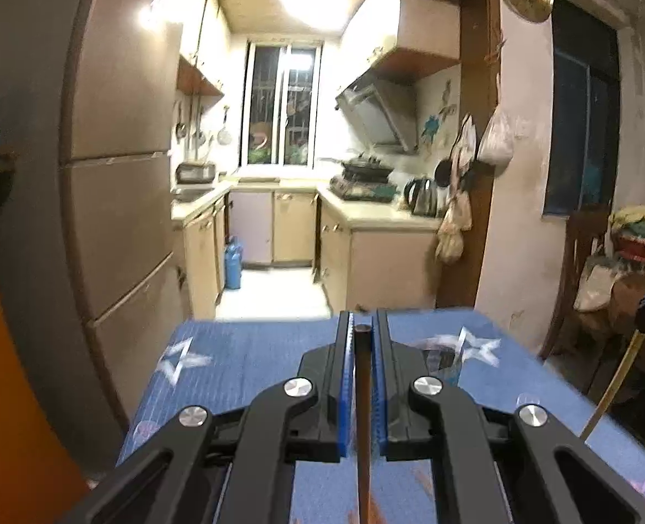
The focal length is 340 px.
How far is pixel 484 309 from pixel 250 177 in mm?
2449

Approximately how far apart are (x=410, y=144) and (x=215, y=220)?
1.421m

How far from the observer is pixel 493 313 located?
1.549 meters

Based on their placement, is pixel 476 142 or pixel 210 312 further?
pixel 210 312

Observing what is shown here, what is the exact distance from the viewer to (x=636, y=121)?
134.0cm

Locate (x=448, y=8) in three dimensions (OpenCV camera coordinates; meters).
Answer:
(0.613, -1.311, 1.298)

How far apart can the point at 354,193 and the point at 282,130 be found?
1.626 metres

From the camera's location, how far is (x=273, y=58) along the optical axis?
3.028 metres

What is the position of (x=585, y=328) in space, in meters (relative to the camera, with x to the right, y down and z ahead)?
(1.350, 0.378, 1.345)

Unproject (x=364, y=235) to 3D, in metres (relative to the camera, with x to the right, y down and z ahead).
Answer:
(0.202, -0.127, 1.624)

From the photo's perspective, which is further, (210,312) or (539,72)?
(210,312)

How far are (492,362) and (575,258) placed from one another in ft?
4.457

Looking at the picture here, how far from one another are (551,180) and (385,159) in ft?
4.848

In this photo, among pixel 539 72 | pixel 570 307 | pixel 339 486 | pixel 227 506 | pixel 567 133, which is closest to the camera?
pixel 227 506

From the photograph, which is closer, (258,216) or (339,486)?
(339,486)

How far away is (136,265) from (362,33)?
6.930ft

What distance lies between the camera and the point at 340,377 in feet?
0.298

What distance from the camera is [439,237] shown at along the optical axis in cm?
167.6

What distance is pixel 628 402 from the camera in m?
0.976

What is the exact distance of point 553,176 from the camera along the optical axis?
141.9cm

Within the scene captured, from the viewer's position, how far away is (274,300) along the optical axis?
8.443 feet

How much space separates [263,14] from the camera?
2347mm

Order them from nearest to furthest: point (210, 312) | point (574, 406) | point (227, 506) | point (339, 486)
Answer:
point (227, 506), point (339, 486), point (574, 406), point (210, 312)
